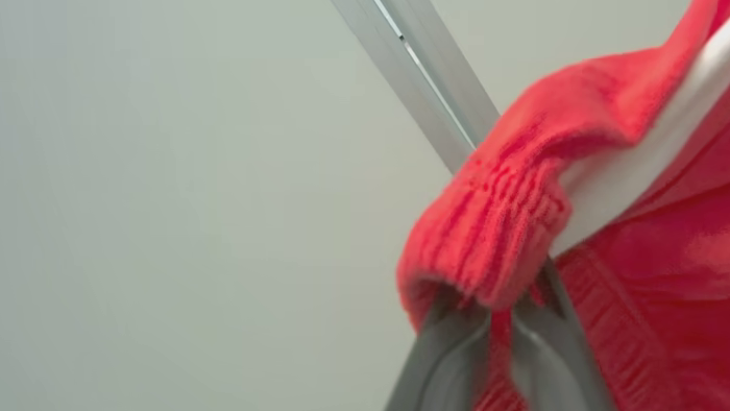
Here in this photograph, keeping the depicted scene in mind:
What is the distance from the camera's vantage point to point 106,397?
450mm

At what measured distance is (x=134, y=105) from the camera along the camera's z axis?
427 millimetres

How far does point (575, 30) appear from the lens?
453 mm

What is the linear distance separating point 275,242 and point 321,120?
0.350 ft

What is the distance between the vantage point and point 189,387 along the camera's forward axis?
1.482ft

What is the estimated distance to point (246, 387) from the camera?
455 mm

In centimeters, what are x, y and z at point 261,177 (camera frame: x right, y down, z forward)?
(-7.9, -2.2, 43.5)

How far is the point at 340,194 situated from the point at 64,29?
0.23 m

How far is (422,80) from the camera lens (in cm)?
43.9

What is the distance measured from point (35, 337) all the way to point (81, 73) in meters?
0.20

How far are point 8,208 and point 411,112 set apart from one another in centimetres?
31.0

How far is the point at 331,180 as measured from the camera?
17.37 inches

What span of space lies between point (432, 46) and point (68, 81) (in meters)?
0.28

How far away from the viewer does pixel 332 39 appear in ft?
1.41

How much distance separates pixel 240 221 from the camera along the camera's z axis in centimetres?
43.8

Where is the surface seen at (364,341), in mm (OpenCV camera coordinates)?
(1, 121, 464)

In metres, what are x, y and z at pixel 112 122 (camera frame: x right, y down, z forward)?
(-0.184, -0.062, 0.429)

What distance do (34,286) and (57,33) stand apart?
7.41 inches
